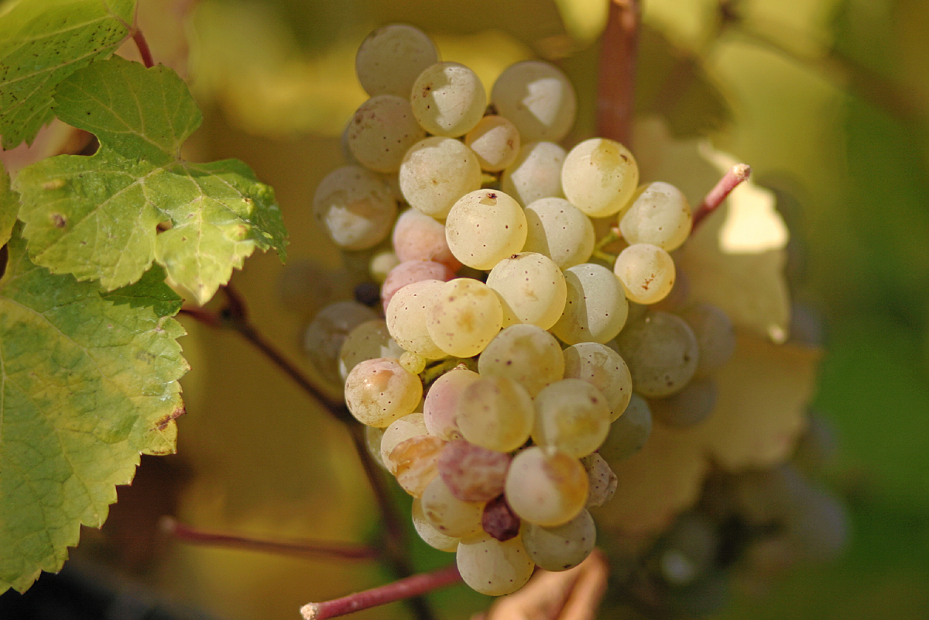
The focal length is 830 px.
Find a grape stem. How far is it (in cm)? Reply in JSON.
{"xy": [269, 543], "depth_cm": 18.5}
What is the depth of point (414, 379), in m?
0.143
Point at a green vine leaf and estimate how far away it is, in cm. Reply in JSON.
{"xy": [142, 190], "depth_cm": 14.2}
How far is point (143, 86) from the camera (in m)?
0.147
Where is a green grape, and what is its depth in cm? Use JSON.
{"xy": [529, 289], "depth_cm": 13.2}
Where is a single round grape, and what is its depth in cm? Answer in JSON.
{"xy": [659, 354], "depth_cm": 14.8}
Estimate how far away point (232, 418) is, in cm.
24.4
